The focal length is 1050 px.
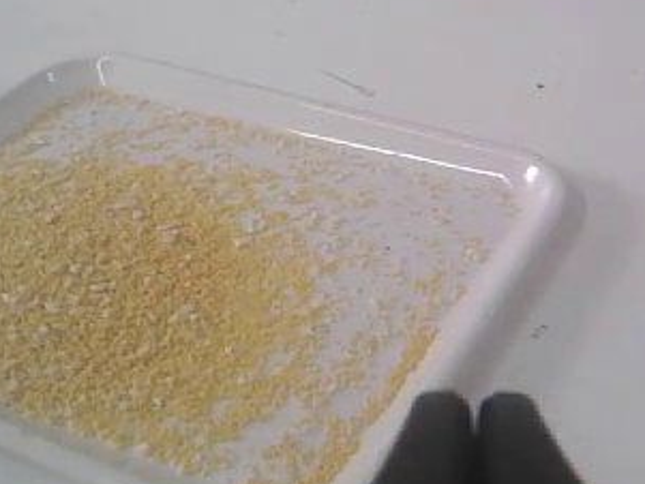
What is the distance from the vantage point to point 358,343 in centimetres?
34.6

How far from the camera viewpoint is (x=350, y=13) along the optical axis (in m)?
0.518

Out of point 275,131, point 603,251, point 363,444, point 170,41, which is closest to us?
point 363,444

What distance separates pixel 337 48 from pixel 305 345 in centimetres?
19.2

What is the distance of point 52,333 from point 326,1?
0.240m

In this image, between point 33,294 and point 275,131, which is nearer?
point 33,294

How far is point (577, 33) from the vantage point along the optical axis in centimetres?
48.0

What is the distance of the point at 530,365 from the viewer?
330 mm

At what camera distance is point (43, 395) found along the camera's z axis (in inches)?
13.69

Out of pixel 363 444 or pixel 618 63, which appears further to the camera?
pixel 618 63

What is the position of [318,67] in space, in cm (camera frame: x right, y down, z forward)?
(-0.2, -8.0, 48.2)

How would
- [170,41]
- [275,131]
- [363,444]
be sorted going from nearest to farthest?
[363,444]
[275,131]
[170,41]

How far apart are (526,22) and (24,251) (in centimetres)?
24.7

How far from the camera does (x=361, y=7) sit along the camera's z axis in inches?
20.59

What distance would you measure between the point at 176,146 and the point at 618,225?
0.185 meters

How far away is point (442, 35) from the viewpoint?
0.492 metres

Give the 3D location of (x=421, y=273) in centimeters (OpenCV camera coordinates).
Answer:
(3.4, 1.1, 36.8)

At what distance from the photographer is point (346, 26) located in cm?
50.9

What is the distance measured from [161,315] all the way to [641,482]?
0.167 meters

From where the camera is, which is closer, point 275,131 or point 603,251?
point 603,251

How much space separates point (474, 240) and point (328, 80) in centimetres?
13.1

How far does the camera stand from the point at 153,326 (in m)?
0.363

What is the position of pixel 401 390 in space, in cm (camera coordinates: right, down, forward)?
(2.5, 4.6, 32.9)
